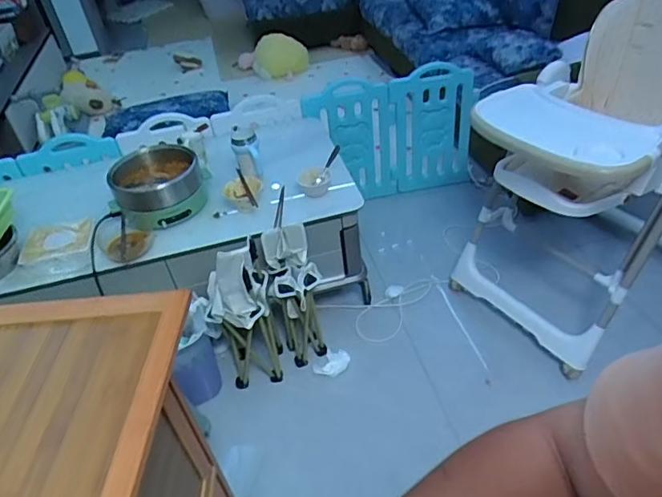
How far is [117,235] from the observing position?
4.942 feet

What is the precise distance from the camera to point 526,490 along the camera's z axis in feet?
1.050

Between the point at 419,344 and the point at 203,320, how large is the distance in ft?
2.408

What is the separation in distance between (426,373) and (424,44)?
5.663 feet

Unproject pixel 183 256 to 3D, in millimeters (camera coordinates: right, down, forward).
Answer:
(-440, 23, 1529)

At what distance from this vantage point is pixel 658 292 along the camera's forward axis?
5.665 feet

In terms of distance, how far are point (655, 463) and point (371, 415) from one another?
1386 mm

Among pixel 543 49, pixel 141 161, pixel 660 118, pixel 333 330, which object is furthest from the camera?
pixel 543 49

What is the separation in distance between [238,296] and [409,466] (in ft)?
2.256

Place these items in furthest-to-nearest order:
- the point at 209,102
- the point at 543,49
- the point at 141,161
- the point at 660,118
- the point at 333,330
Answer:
the point at 209,102, the point at 543,49, the point at 333,330, the point at 141,161, the point at 660,118

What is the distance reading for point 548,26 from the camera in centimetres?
240.2

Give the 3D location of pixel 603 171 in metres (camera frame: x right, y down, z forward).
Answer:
(0.617, -0.175, 1.155)

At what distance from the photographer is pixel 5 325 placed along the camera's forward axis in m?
0.509

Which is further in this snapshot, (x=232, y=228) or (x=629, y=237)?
(x=629, y=237)

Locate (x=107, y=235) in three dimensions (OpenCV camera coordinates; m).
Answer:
(-0.658, -0.039, 1.506)

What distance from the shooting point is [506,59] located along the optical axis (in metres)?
2.196

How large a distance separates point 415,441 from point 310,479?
325 mm

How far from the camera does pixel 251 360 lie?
67.75 inches

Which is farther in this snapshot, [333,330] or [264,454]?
[333,330]

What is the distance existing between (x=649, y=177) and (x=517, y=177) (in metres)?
0.311

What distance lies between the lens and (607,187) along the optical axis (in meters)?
1.277

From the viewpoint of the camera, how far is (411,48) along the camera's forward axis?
2.667 m

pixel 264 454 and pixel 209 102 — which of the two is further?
pixel 209 102
